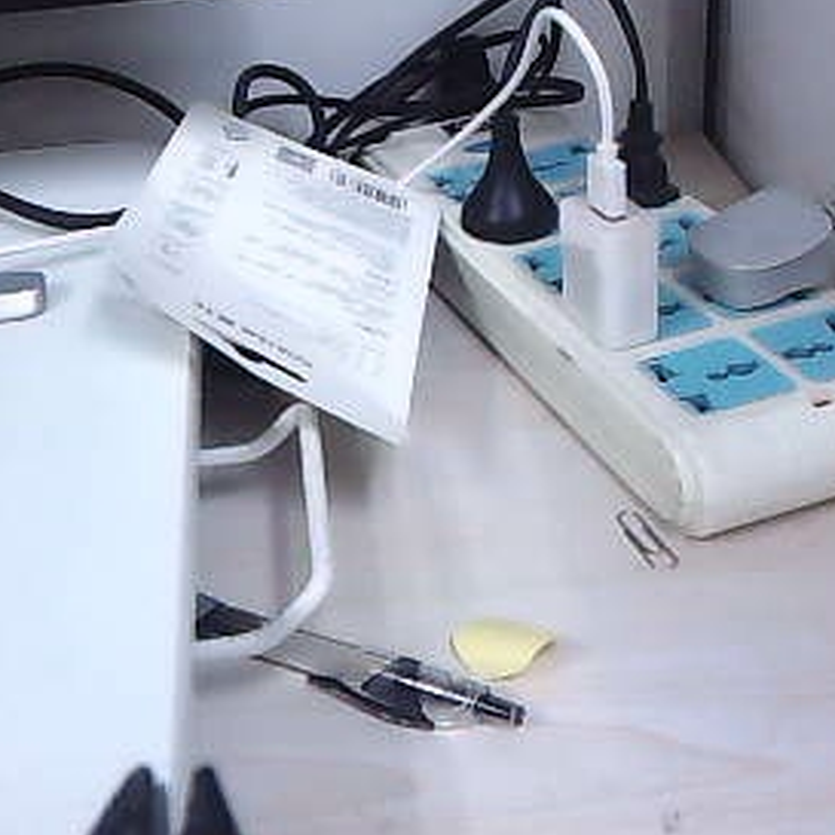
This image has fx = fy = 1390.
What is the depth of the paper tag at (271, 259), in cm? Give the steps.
Real span ≈ 10.3 cm
Opposite edges: (135, 201), (422, 324)
Span in the image = √((422 - 135)² + (324 - 201)²) = 312 px
Depth = focal length × real span / span in the image = 1390 × 10.3 / 312 = 45.9 cm
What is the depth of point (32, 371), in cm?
40.9
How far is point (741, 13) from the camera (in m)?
0.600
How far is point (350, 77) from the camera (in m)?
0.644
